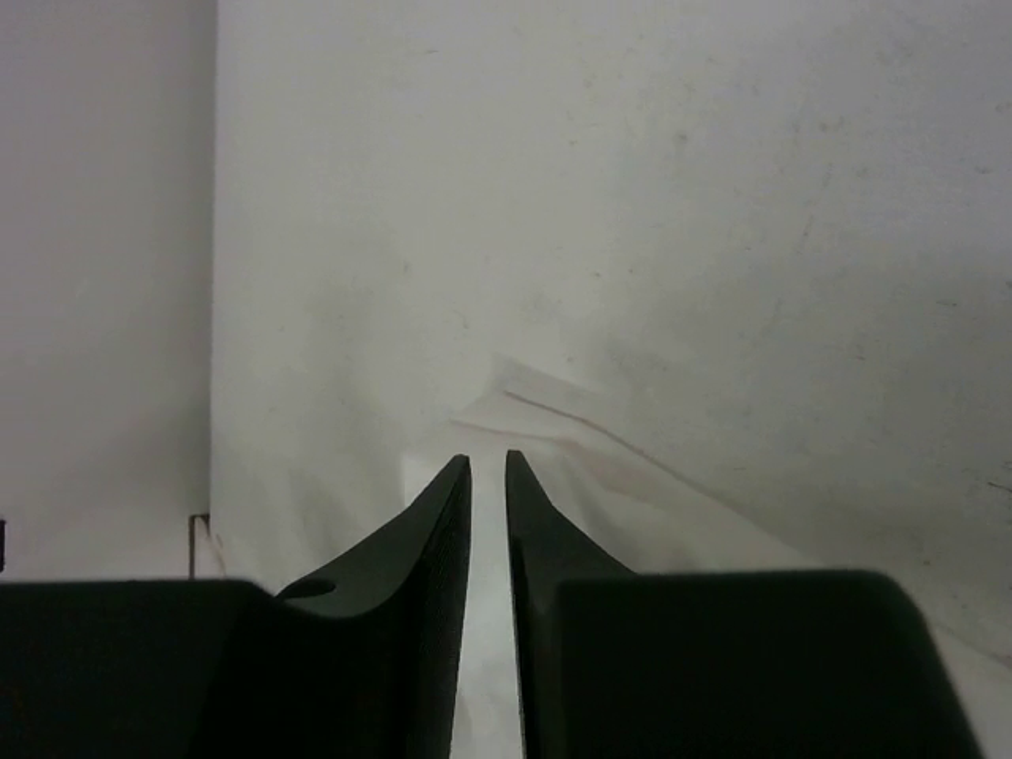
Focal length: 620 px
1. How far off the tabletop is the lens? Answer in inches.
5.0
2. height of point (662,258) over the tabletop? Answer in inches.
0.0
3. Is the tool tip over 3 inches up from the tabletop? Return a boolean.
false
